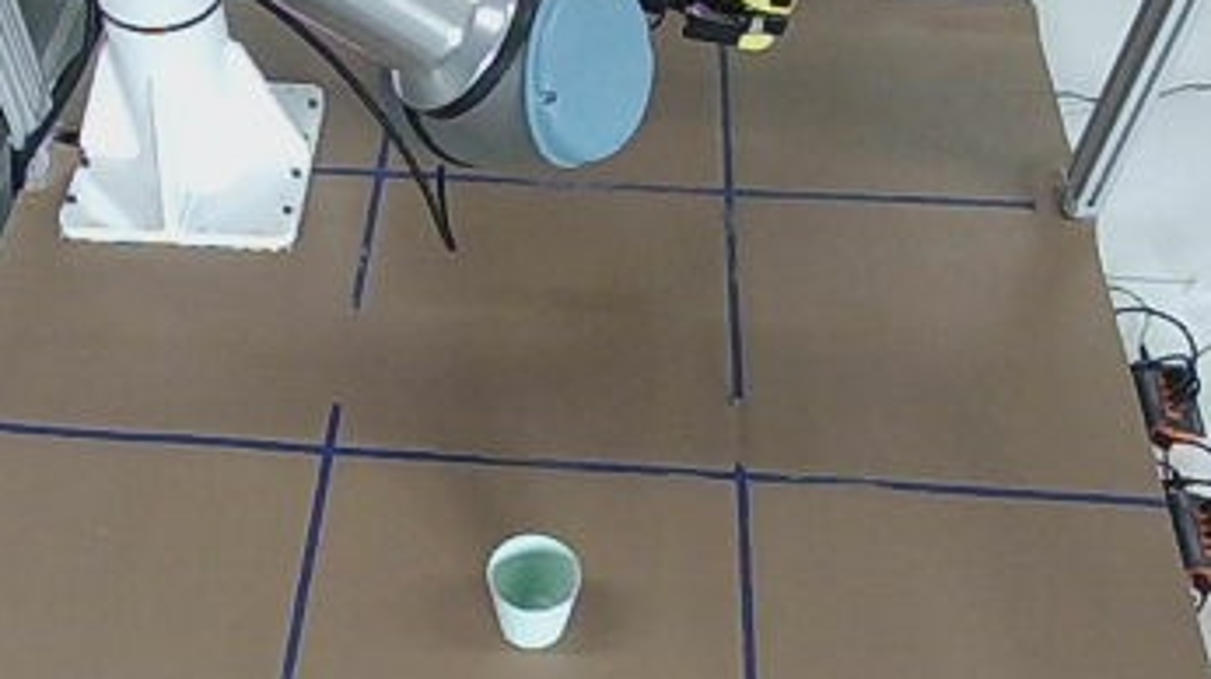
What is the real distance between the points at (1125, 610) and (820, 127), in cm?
67.5
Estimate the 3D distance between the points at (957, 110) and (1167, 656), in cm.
74.2
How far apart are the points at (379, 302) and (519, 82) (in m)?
0.60
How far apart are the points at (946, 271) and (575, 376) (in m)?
0.43
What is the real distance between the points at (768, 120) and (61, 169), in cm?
82.4
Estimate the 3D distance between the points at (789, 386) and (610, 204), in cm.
31.4
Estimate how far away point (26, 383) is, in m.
1.30
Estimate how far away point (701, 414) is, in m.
1.28
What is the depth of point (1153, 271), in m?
1.54
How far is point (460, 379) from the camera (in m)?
1.30
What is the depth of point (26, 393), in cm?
129.6
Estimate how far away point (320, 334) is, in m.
1.34
